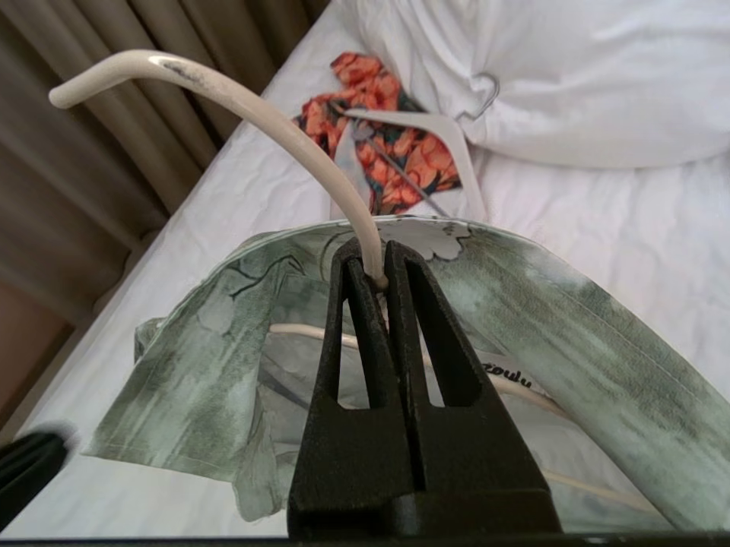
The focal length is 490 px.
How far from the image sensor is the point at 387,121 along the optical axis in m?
0.974

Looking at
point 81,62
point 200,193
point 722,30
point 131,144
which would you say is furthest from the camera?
point 131,144

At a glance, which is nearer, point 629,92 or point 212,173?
point 629,92

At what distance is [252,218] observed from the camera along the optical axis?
990mm

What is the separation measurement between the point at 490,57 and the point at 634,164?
0.989 feet

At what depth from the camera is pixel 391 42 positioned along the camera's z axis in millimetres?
994

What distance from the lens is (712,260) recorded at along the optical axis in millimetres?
749

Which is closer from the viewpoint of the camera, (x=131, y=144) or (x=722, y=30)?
(x=722, y=30)

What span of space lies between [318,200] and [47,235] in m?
1.196

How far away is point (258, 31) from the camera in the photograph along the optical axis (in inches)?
71.48

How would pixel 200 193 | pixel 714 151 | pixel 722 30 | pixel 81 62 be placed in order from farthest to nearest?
pixel 81 62 > pixel 200 193 > pixel 714 151 > pixel 722 30

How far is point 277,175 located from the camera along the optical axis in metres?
1.037

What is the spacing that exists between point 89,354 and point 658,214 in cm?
103.6

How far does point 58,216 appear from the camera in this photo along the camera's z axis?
1631 mm

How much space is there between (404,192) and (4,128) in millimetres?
1240

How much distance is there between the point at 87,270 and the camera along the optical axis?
1.796 m

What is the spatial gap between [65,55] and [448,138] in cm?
114.2

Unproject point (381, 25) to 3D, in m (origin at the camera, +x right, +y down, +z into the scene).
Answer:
(0.032, -0.512, 1.010)

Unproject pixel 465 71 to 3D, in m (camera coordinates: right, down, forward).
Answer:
(0.175, -0.356, 0.868)

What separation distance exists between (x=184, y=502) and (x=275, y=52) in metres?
1.696

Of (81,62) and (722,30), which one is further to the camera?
(81,62)

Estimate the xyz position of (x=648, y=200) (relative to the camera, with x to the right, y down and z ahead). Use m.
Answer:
(0.465, -0.120, 0.822)

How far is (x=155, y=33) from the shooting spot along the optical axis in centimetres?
150.8
